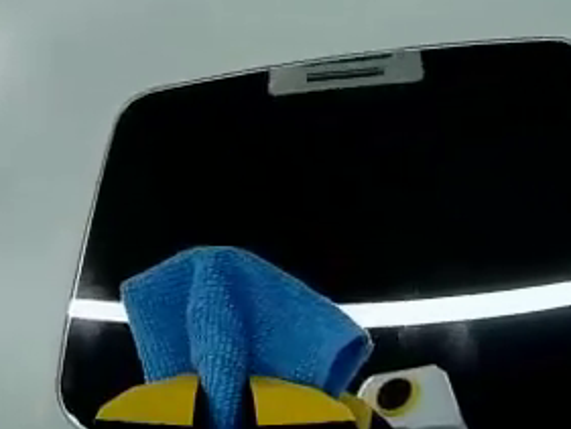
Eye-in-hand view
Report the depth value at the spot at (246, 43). 8.1 inches
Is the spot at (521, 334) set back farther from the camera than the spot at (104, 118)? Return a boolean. false
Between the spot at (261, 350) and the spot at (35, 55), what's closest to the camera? the spot at (261, 350)
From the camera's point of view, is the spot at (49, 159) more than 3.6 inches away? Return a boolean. true
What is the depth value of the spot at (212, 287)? 4.7 inches
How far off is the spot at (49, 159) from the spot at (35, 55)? 4.5 inches
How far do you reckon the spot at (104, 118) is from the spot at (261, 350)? 6.3 inches
